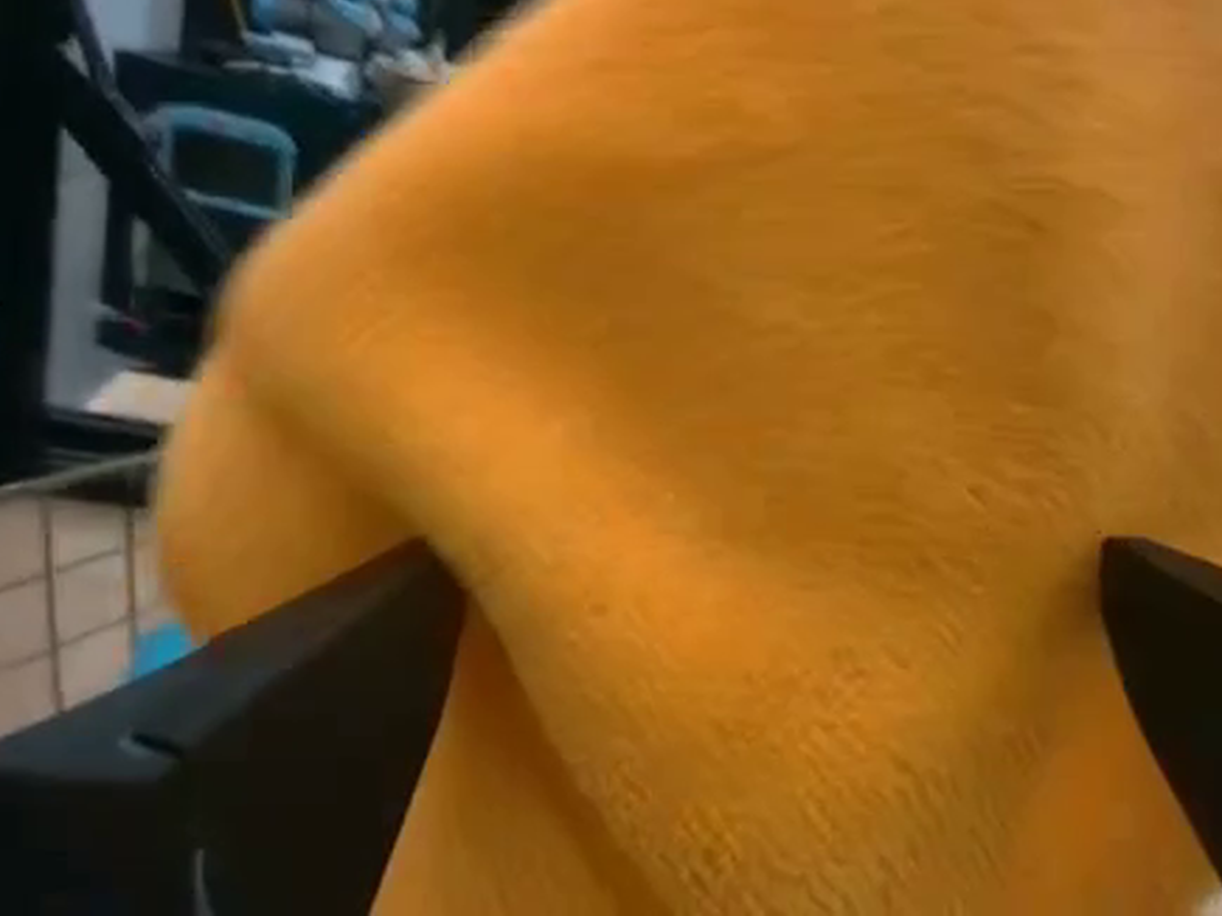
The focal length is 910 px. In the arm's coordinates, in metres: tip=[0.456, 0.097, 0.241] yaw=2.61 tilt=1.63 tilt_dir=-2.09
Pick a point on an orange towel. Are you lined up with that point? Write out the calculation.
Orange towel: pixel (950, 240)
Going straight down, the gripper lands at: (791, 570)
Error right in the picture ≈ 0.008 m
Error up in the picture ≈ 0.007 m
Picture right, in the arm's axes = (cos(yaw), sin(yaw)) = (cos(2.61), sin(2.61)) = (-0.862, 0.507)
Picture up, in the arm's axes = (-sin(yaw), cos(yaw)) = (-0.507, -0.862)
Move = error right · picture right + error up · picture up = 0.008 · (-0.862, 0.507) + 0.007 · (-0.507, -0.862) = (-0.010, -0.002) m
Goal = tip + move = (0.456, 0.097) + (-0.010, -0.002) = (0.446, 0.095) m
Length of the move = √((-0.010)² + (-0.002)²) = 0.010 m
Lined up (within 0.02 m)? 0.010 < 0.02, so yes
